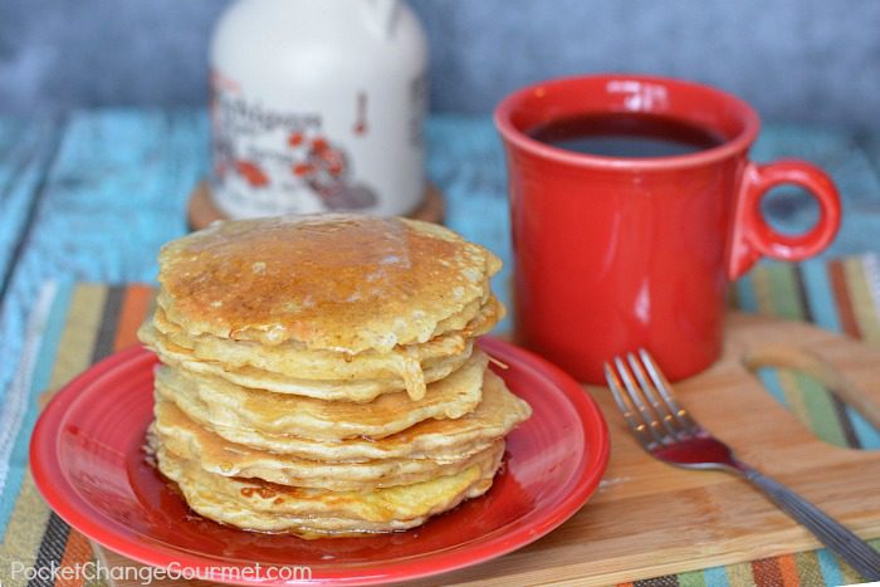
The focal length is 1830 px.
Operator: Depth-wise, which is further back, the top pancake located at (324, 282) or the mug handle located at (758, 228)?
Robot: the mug handle
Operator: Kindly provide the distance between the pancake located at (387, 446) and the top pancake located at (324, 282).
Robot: 2 inches
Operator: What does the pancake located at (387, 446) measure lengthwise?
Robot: 4 inches
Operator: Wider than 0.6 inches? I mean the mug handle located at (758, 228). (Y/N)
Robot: Y
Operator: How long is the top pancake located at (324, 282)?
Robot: 4 inches
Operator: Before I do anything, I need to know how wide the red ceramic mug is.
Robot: 4 inches
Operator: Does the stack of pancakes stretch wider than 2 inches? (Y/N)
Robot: Y
